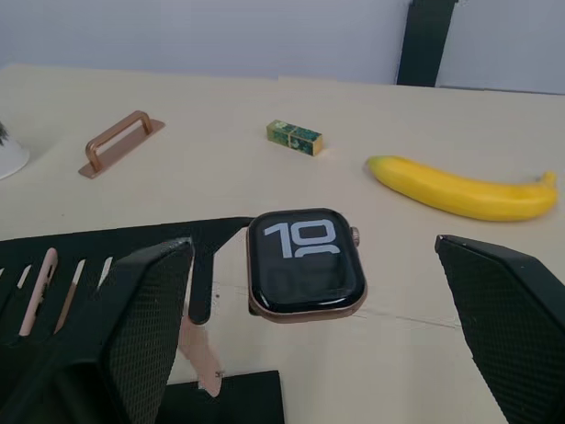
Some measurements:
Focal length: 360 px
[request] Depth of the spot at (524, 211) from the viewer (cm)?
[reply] 33.3 centimetres
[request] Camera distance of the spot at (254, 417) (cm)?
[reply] 23.9 centimetres
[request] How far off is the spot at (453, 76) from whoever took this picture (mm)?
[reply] 679 millimetres
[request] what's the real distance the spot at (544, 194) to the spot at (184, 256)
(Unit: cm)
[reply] 36.0 centimetres
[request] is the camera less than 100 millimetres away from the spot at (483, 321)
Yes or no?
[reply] yes
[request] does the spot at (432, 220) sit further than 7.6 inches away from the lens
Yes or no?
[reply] yes
